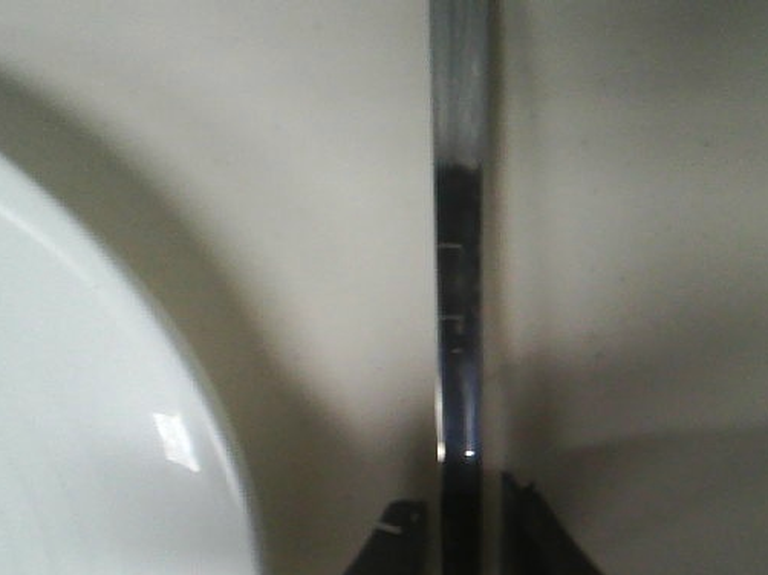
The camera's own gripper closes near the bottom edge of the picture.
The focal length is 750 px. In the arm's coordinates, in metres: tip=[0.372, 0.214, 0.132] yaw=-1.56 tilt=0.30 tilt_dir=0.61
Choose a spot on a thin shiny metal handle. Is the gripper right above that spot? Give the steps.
Thin shiny metal handle: at (461, 574)
Where the gripper would land: (480, 539)
Offset right in the image ≈ -0.004 m
Offset up in the image ≈ -0.006 m
Image right, in the arm's axes = (cos(yaw), sin(yaw)) = (cos(-1.56), sin(-1.56)) = (0.011, -1.000)
Image up, in the arm's axes = (-sin(yaw), cos(yaw)) = (1.000, 0.011)
Move = offset right · image right + offset up · image up = -0.004 · (0.011, -1.000) + (-0.006) · (1.000, 0.011) = (-0.006, 0.004) m
Target = tip + move = (0.372, 0.214) + (-0.006, 0.004) = (0.366, 0.218) m
Length of the move = √((-0.006)² + 0.004²) = 0.007 m
Lined up (within 0.02 m)? 0.007 < 0.02, so yes
